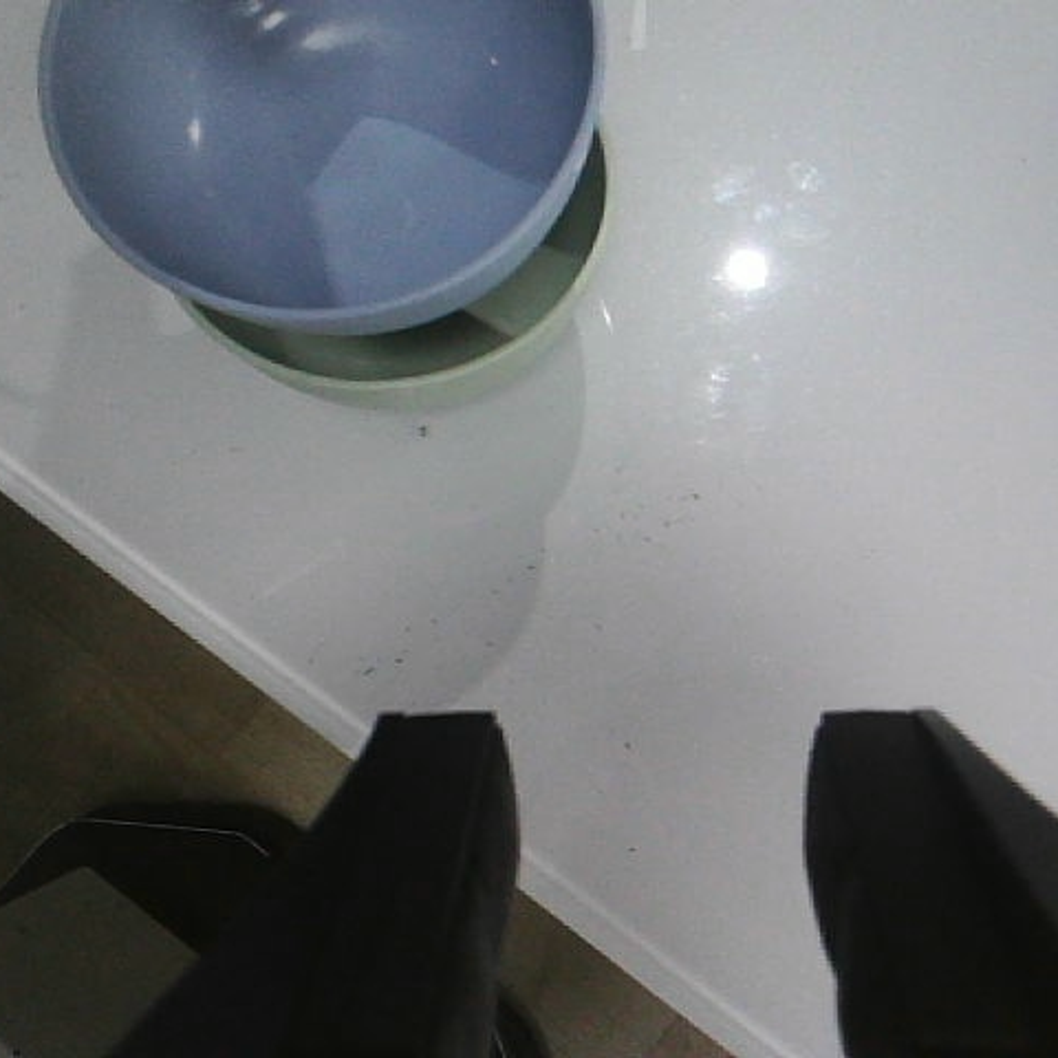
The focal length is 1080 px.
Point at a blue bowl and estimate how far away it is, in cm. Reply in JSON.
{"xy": [325, 166], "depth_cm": 35.8}
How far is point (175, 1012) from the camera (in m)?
0.08
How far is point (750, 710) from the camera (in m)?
0.33
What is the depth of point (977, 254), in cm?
38.9
